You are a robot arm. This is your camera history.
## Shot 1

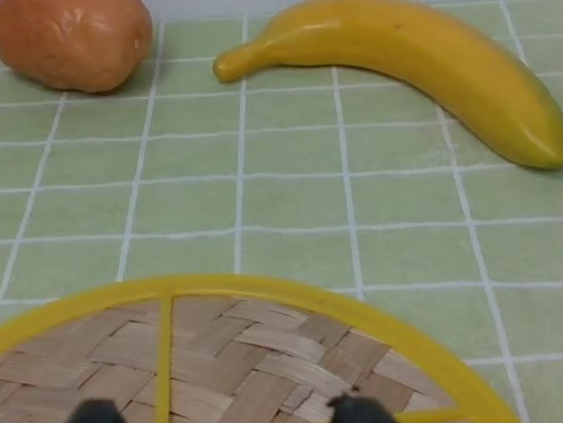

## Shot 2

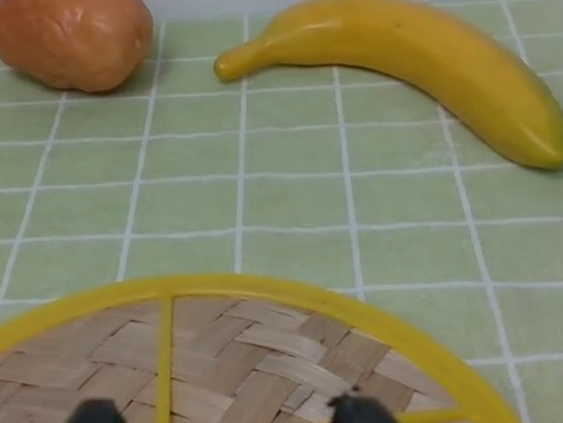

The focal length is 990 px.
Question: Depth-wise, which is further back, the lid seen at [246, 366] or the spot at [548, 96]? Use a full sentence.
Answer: Between the lid seen at [246, 366] and the spot at [548, 96], the more distant from the lens is the spot at [548, 96].

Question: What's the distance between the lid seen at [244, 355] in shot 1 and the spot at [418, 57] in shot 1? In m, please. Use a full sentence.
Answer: As the crow flies, the lid seen at [244, 355] in shot 1 to the spot at [418, 57] in shot 1 is 0.17 m.

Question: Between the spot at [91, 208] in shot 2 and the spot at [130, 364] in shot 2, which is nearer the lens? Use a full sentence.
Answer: Between the spot at [130, 364] in shot 2 and the spot at [91, 208] in shot 2, the lens is nearest to the spot at [130, 364] in shot 2.

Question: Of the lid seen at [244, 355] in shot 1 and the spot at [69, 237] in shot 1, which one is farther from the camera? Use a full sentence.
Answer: Of the pair the spot at [69, 237] in shot 1 and the lid seen at [244, 355] in shot 1, the one farther out is the spot at [69, 237] in shot 1.

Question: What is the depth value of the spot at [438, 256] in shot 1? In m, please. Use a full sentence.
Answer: From the look of it, the spot at [438, 256] in shot 1 is 0.36 m from the camera.

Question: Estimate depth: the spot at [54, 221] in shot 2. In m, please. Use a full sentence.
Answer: Along the camera's viewing axis, the spot at [54, 221] in shot 2 is 0.38 m out.

